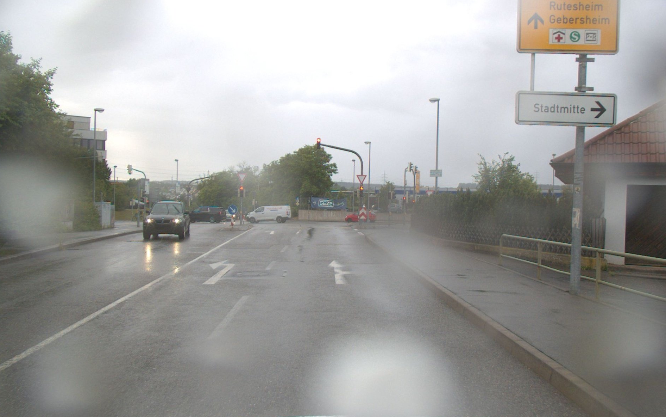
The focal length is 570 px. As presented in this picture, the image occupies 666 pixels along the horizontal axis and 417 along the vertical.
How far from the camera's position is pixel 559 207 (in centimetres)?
1475

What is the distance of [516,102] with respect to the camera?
355 inches

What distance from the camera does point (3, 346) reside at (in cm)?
619

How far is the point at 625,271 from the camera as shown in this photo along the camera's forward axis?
1453 centimetres

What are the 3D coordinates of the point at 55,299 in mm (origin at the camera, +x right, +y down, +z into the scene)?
(-4349, 1362, 8964)

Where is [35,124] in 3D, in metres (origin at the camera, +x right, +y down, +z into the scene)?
(-14.10, -3.79, 27.08)

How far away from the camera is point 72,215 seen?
99.5 feet

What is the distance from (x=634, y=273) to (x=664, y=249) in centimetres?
258

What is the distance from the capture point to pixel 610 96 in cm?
894

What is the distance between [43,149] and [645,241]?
29805mm

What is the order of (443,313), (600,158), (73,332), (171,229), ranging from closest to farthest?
(73,332), (443,313), (600,158), (171,229)

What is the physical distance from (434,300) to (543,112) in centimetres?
332

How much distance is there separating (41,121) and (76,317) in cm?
2206

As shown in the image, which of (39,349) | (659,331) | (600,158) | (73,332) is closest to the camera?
(39,349)

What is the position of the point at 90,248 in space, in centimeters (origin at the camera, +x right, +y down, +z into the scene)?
(-834, 131, 1969)

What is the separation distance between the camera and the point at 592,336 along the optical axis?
6.12 meters

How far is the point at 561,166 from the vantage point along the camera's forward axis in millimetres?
15919

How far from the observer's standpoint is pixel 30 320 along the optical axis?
762cm

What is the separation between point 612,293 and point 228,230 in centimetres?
2736

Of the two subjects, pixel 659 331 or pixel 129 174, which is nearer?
pixel 659 331

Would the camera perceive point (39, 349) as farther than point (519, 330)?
No

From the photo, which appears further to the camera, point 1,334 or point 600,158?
point 600,158

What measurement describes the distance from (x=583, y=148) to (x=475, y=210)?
3866 mm
